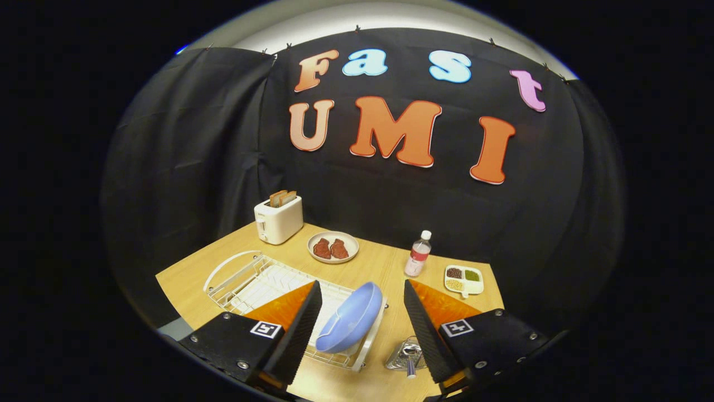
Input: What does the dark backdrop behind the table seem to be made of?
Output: It seems to be made of black fabric.
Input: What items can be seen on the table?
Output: There is a toaster, a plate of brown food, a bottle, a divided dish, a dish rack, a blue bowl-like dish and a shiny metal item.
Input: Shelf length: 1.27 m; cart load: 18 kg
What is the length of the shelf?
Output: The shelf is 1.27 m long.
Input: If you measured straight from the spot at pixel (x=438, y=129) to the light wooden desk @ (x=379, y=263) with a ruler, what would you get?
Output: about 59.7 cm
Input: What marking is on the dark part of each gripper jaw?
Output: Each one has a square black-and-white marker on it.
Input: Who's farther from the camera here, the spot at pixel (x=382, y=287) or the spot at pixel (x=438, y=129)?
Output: the spot at pixel (x=438, y=129)
